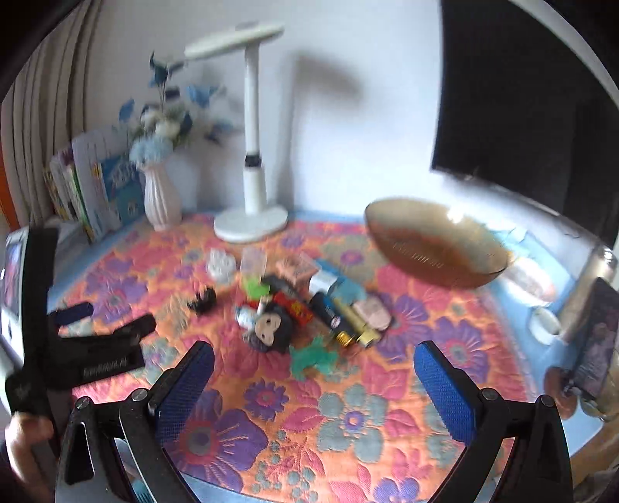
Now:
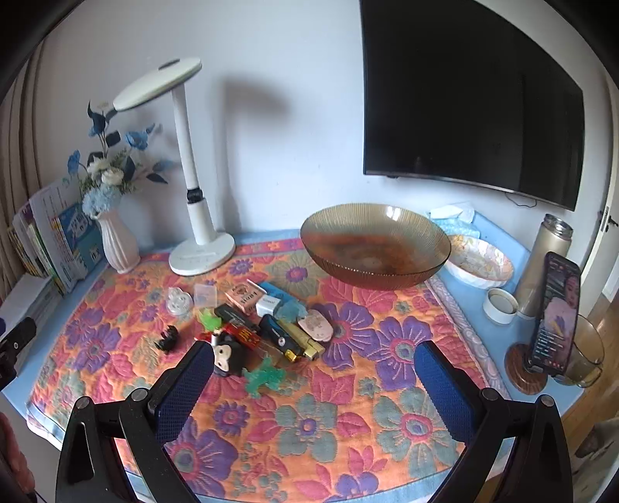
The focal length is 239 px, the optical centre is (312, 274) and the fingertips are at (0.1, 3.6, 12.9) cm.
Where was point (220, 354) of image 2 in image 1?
[266, 324]
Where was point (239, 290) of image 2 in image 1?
[291, 262]
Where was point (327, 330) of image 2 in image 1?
[385, 319]
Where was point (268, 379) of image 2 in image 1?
[318, 360]
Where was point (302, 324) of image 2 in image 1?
[359, 307]
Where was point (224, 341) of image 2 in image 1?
[272, 311]
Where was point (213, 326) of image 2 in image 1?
[259, 294]
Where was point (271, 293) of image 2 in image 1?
[327, 271]
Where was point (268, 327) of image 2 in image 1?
[320, 306]
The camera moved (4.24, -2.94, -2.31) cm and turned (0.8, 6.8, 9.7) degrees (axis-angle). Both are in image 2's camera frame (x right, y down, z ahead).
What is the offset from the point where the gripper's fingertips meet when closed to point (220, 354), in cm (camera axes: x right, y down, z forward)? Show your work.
Same point in image 1: (266, 324)
Lens distortion: too large to triangulate
Estimated depth: about 25.1 cm
Right of the camera: about -10.6 cm
Down from the camera: about 9.2 cm
Offset = (right, down, depth) - fingertips = (-10.6, 9.2, 25.1) - (0.1, 3.6, 12.9) = (-10.7, 5.6, 12.2) cm
Is that point where the fingertips would close? no
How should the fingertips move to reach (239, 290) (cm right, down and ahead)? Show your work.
Same point in image 1: (291, 262)
Lens distortion: too large to triangulate
Estimated depth: about 36.6 cm
Right of the camera: about -11.6 cm
Down from the camera: about 2.5 cm
Offset = (right, down, depth) - fingertips = (-11.6, 2.5, 36.6) - (0.1, 3.6, 12.9) = (-11.7, -1.1, 23.7) cm
Is that point where the fingertips would close? no
